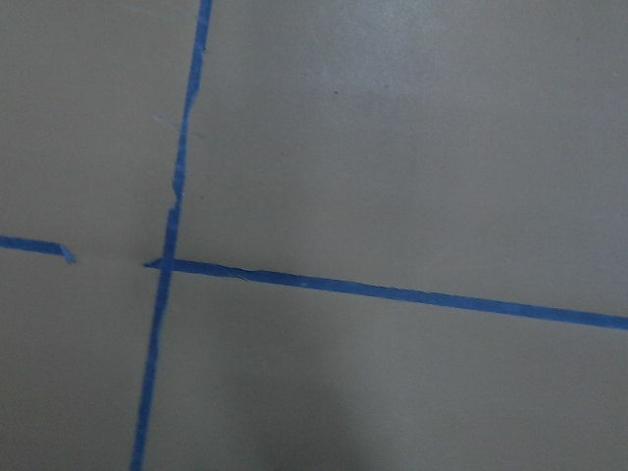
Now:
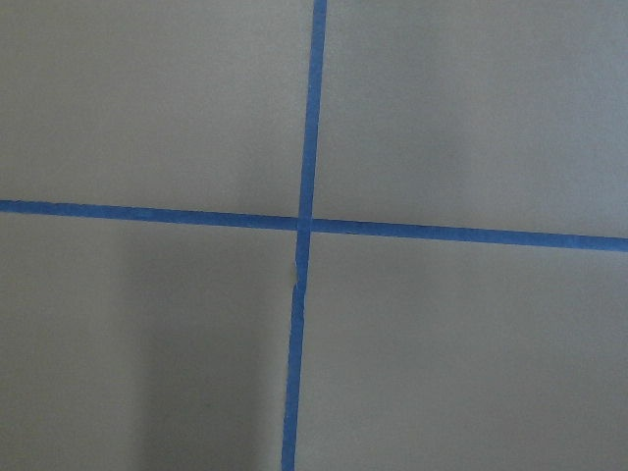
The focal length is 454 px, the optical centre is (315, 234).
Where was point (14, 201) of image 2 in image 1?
[386, 288]
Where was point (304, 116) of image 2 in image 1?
out of view
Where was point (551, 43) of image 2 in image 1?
out of view
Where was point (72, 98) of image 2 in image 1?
[445, 192]
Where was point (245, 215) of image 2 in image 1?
[607, 315]
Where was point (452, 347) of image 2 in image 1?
out of view
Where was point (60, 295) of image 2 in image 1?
[427, 379]
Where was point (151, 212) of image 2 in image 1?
[517, 307]
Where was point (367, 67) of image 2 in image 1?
out of view
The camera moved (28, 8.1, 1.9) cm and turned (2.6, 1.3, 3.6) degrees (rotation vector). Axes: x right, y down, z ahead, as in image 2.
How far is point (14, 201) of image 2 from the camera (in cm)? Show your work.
In image 1: (386, 288)
Lens distortion: small
Without the rotation = (386, 288) rotated by (-2.6, -1.3, -3.6) degrees = (380, 305)
Shift in x = 380 - 14 = 366 px
Pixels from centre = 380 - 315 = 65 px
Depth = (focal length · move right - pixels from centre · move ahead) / shift = (454 · 28 - 65 · 1.9) / 366 = (12712 - 123.5) / 366 = 12588.5 / 366 = 34.4 cm
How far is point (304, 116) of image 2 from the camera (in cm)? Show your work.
In image 1: out of view, so can't triangulate
Estimated depth ≈ 34.5 cm
